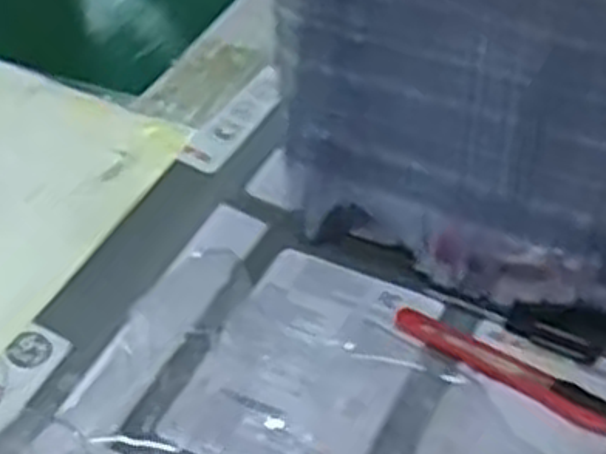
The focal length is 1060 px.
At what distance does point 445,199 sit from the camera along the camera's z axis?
0.48 metres

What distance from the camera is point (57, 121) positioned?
613 mm

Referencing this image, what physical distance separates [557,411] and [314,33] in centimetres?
20.0

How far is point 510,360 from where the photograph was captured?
0.50m

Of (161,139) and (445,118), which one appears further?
(161,139)

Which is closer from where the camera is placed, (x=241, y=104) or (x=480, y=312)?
(x=480, y=312)

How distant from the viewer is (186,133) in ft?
1.99

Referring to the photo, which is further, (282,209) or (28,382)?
(282,209)

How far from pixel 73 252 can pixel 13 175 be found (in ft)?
0.23

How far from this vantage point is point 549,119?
419 mm

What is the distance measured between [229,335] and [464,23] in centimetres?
19.1

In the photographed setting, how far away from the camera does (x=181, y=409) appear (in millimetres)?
476

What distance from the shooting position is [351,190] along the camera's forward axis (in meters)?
0.51

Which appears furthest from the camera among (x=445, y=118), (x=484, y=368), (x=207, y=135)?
(x=207, y=135)

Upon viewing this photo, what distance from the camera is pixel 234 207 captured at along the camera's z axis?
571 millimetres

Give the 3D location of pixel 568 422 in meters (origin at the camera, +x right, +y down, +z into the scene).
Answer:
(0.118, 0.087, 0.467)

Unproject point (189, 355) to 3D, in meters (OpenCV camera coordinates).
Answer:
(-0.053, 0.061, 0.499)

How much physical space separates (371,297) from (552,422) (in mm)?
111

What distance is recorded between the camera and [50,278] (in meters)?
0.53

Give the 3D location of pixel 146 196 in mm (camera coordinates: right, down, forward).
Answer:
(-84, -16, 573)

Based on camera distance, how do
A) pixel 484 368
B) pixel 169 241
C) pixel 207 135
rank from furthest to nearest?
1. pixel 207 135
2. pixel 169 241
3. pixel 484 368

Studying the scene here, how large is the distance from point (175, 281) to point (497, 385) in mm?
166

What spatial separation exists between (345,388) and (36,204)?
0.20 metres
